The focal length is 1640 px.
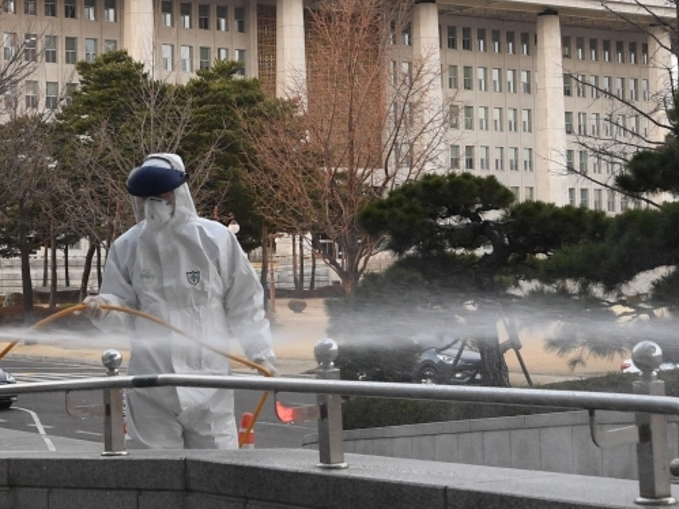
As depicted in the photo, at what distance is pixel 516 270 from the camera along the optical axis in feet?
59.8

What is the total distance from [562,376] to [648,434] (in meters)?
23.9

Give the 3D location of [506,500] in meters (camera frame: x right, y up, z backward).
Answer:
(0.47, -0.69, -4.62)

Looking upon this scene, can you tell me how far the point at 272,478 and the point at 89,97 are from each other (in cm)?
5067

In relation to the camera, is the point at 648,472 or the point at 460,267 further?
the point at 460,267

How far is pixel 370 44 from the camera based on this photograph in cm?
3777

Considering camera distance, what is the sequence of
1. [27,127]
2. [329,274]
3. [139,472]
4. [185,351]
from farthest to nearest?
[329,274] → [27,127] → [185,351] → [139,472]

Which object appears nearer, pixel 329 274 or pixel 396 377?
pixel 396 377

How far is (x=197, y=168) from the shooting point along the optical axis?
1882 inches

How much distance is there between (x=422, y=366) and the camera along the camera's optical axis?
70.6 ft

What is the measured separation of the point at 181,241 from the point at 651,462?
13.0 feet

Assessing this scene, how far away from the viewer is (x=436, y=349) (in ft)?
64.6

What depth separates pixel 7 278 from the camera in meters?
72.9

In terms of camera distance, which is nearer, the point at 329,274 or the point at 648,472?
the point at 648,472

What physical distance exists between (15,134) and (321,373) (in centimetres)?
2432

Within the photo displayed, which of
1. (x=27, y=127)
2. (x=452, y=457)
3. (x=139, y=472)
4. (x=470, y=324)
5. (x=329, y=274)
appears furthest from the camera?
(x=329, y=274)

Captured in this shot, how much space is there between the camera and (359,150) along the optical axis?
34.6 metres

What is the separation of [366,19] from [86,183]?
11706 mm

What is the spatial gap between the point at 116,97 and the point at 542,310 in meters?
39.5

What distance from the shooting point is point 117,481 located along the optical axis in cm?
643

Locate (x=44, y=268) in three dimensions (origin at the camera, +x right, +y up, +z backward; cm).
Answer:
(-1244, -60, -6917)

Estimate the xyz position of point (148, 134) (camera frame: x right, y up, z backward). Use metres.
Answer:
(-5.44, 3.44, -46.89)

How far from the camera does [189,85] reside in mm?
56493
